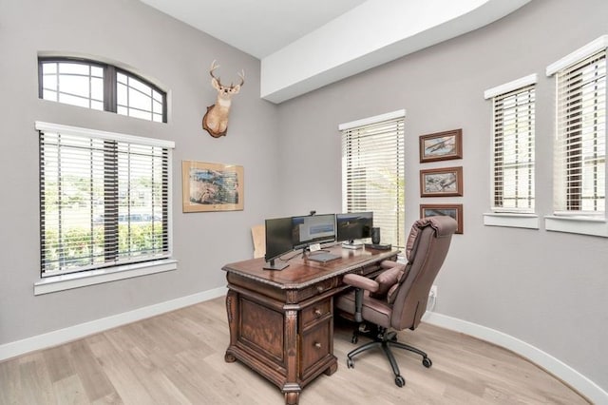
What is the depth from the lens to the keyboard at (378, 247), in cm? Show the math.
Opposite edges: (364, 246), (391, 247)
Physical size parallel to the image plane ~ 31.6 cm
Apparent size = sqrt((391 - 364)**2 + (247 - 246)**2) = 27 px
Focal length ~ 260 px
Distance = focal length * physical size / apparent size = 260 * 31.6 / 27 = 304.3 cm
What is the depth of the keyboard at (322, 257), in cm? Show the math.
Opposite edges: (307, 256), (341, 256)
Physical size parallel to the image plane ~ 33.0 cm
Apparent size = 341 - 307 = 34 px
Distance = focal length * physical size / apparent size = 260 * 33.0 / 34 = 252.4 cm
